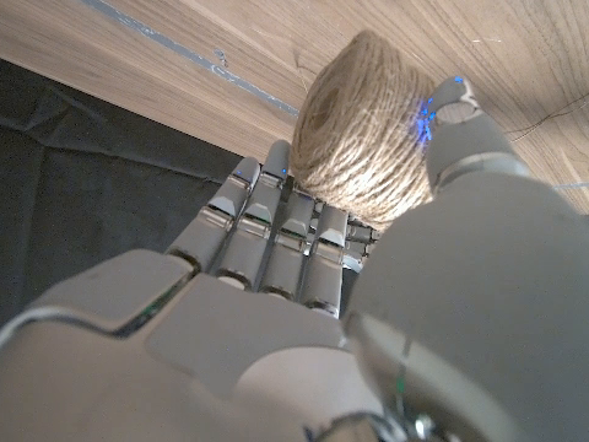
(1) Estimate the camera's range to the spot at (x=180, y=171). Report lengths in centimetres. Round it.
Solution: 59
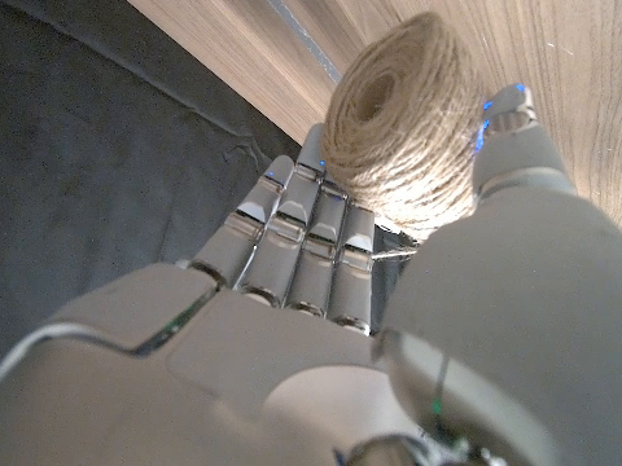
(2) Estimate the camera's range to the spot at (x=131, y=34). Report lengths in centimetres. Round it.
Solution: 47
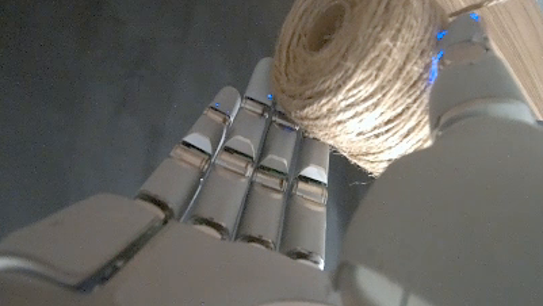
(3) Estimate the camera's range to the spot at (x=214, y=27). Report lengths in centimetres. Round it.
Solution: 45
